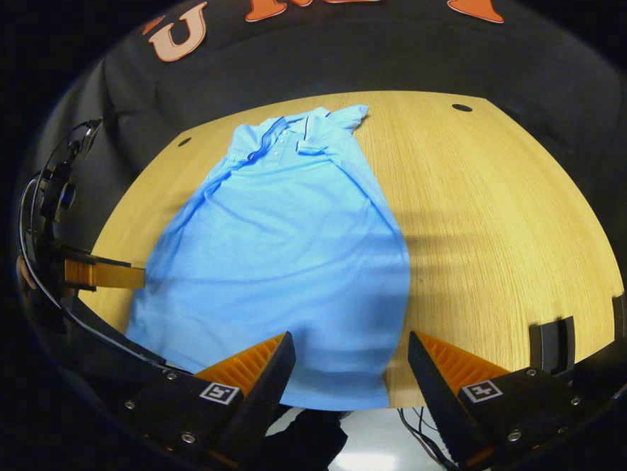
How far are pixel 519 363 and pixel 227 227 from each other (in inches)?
14.21

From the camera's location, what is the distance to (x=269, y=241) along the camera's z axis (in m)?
0.248

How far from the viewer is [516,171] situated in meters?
0.229

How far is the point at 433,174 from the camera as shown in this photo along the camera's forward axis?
0.260 metres

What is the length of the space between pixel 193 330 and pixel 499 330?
300 mm

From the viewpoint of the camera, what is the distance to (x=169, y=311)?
0.223 metres

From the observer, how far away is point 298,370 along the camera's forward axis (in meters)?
0.159

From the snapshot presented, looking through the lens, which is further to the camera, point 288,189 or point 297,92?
point 297,92

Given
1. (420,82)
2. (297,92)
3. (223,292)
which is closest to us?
(223,292)

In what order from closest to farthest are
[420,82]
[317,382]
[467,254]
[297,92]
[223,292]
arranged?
1. [317,382]
2. [467,254]
3. [223,292]
4. [420,82]
5. [297,92]

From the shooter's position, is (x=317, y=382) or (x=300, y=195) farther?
(x=300, y=195)

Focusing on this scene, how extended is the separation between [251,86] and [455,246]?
713 mm

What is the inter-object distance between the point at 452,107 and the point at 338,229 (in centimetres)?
48.2

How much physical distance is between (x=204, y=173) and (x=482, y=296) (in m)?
0.486

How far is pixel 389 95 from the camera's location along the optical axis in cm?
47.6

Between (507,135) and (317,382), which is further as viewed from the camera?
(507,135)

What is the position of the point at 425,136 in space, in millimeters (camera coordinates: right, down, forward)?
(184, -194, 321)

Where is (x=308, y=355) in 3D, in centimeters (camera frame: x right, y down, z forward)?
(-0.7, 11.1, 16.5)

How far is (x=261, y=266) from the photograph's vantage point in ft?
0.756

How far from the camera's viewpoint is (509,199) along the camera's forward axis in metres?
0.205

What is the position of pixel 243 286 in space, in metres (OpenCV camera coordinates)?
(-0.073, 0.058, 0.221)

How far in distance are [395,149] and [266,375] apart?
347 millimetres

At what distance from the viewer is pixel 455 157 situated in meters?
0.273
